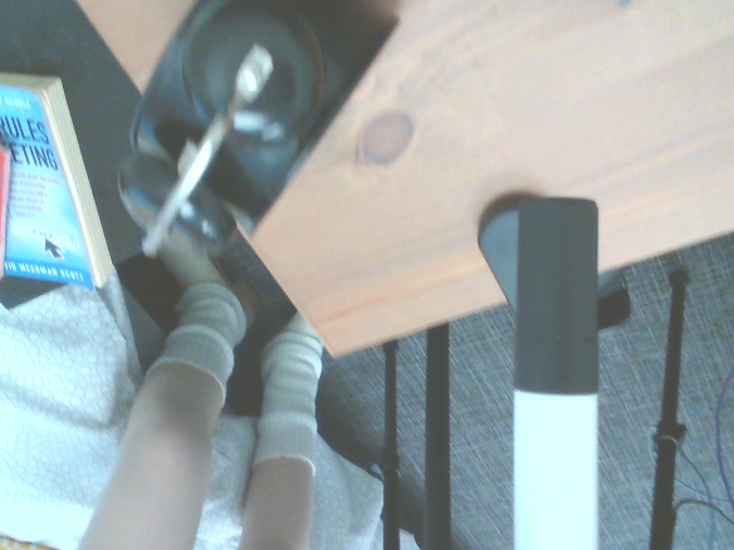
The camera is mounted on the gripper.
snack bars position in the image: Not visible.
depth reading for the book (centimetres): 79
the point at (541, 173) distance from lens (centimetres): 37
pixel of the spoon: (226, 112)
